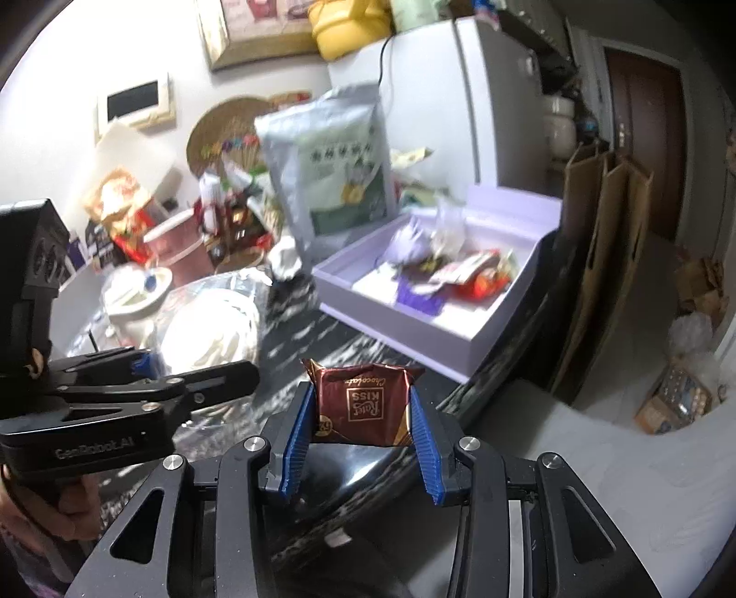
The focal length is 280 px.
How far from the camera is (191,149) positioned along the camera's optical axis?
45.9cm

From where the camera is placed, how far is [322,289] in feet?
1.165

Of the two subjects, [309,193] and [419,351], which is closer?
[419,351]

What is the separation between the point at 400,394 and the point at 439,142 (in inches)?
25.37

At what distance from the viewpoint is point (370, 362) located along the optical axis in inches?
11.71

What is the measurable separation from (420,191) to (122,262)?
638 mm

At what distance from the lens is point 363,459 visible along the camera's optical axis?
0.703ft

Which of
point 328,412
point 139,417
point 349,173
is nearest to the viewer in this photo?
point 139,417

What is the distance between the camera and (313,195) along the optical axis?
1.262ft

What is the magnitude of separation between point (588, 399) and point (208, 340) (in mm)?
1261

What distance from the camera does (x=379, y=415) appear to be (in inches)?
4.35

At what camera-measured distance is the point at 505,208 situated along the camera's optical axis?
521mm

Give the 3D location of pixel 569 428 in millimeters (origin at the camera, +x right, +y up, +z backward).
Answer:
(396, -219, -403)

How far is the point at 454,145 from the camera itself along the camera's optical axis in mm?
536

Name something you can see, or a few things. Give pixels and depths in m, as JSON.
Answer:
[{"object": "lavender box", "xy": [414, 322], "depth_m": 0.258}, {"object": "brown chocolate snack packet", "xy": [364, 405], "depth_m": 0.112}]

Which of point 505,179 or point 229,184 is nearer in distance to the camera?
point 229,184

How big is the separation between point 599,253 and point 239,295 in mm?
633

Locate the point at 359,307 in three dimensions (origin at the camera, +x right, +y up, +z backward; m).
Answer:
(-0.003, 0.007, -0.315)
